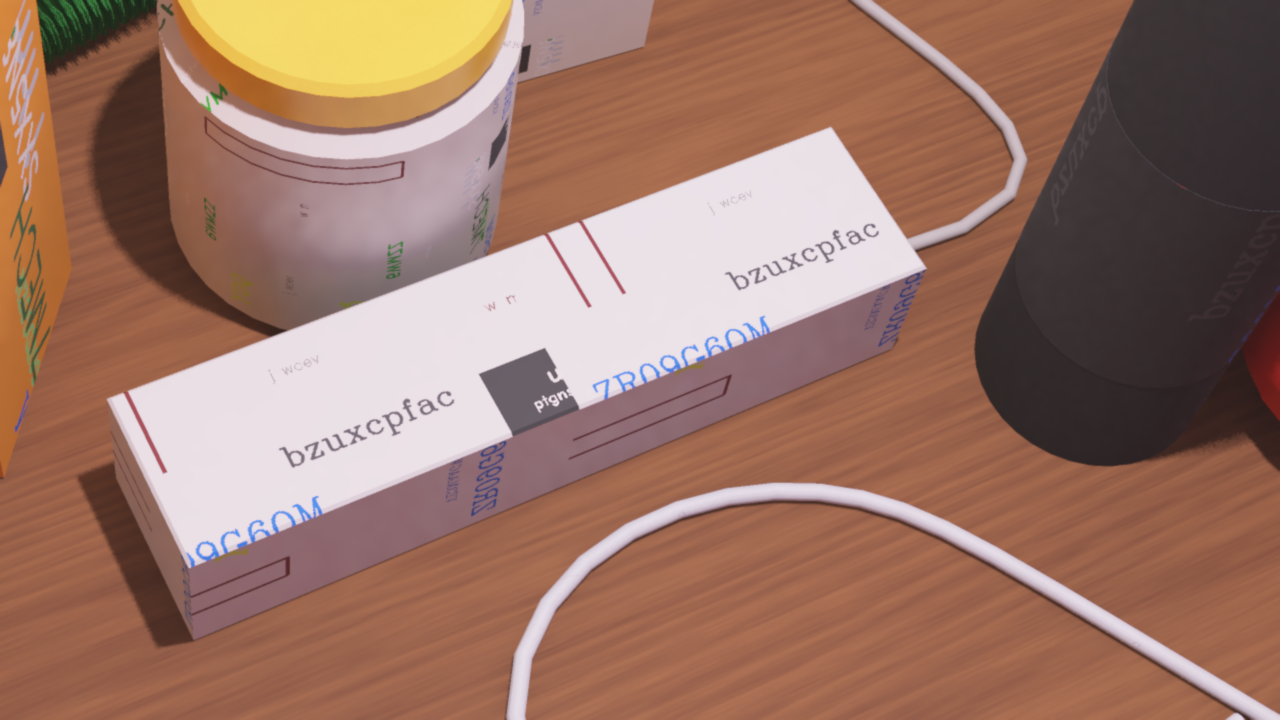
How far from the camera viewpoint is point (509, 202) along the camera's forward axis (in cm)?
62.1

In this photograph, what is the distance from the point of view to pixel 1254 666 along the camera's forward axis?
0.580 metres

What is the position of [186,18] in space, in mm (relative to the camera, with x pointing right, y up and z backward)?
(-98, 74, -515)

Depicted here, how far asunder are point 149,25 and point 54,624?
17.4 cm

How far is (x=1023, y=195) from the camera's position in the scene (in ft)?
2.113

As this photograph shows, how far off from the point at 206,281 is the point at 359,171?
3.09 inches

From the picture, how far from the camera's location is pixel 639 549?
0.574 meters

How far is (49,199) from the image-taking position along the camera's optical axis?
553 millimetres

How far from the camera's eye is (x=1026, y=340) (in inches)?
22.88

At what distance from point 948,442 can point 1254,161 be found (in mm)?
135

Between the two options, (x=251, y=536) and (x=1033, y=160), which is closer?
(x=251, y=536)

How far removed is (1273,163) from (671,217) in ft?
0.492

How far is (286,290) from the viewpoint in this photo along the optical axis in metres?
0.570

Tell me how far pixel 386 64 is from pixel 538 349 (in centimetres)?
8.0

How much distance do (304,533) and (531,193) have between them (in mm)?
133

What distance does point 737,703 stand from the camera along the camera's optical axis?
21.94 inches

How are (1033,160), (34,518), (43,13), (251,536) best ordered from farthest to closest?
(1033,160) → (43,13) → (34,518) → (251,536)

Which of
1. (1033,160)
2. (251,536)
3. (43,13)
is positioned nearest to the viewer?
(251,536)

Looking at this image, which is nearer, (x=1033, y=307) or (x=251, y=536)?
(x=251, y=536)

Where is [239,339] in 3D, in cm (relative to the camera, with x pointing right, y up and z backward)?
(-9.9, 0.5, -58.9)

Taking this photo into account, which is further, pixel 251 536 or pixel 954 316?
pixel 954 316

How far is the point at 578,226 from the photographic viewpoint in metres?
0.572

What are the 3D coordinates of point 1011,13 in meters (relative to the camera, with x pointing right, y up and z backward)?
(0.105, 0.098, -0.676)
